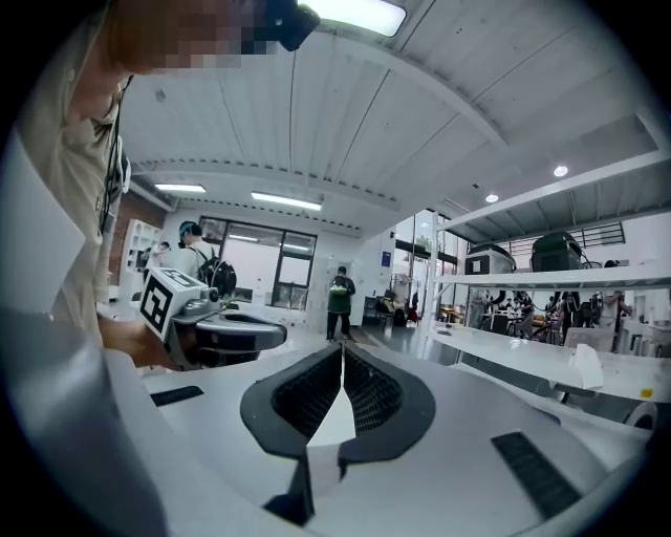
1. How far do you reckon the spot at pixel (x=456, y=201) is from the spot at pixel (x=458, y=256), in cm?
about 234.4 cm
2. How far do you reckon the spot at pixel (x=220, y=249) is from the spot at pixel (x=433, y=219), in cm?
about 506.1 cm
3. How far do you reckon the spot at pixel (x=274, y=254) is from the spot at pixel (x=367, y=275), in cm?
about 277.4 cm
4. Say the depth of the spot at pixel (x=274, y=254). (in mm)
about 4320 mm
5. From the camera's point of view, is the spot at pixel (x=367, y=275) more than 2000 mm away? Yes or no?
yes
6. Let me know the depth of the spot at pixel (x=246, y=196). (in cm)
about 329.2 cm
